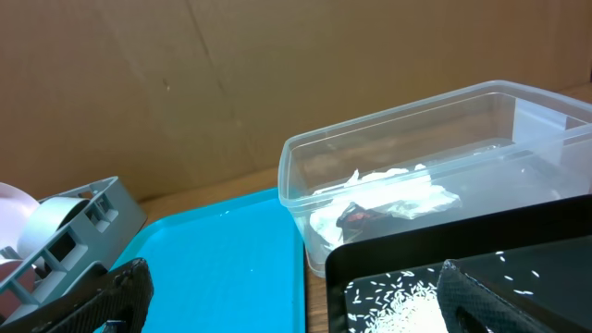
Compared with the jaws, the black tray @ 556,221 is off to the right.
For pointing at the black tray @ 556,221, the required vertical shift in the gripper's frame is down.
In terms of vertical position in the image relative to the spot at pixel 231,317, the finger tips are further up.
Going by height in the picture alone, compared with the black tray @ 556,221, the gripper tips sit lower.
